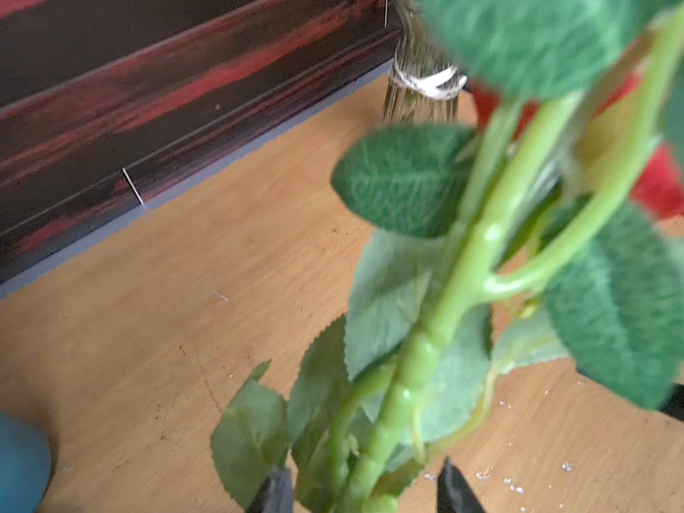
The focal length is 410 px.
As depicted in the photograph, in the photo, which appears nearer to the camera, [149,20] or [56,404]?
[56,404]

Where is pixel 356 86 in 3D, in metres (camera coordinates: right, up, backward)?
(0.025, 0.251, -0.644)

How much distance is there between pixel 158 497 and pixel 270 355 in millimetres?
135

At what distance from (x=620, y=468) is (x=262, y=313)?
0.34m

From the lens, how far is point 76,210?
46.5 centimetres

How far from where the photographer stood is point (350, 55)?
2.054ft

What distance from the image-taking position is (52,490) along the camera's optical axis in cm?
33.8

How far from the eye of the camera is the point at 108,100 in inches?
16.60

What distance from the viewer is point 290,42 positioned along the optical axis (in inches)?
21.07

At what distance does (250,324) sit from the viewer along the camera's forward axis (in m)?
0.41

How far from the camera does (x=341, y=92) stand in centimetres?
63.7

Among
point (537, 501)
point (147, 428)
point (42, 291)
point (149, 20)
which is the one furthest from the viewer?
point (42, 291)

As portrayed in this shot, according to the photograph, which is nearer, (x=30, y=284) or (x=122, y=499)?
(x=122, y=499)

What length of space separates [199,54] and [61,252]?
259 mm

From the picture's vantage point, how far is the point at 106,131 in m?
0.44

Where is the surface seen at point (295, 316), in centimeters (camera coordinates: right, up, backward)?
(-4.6, -5.7, -41.8)

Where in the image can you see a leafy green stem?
(422, 351)

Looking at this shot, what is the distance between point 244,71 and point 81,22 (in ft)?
0.59
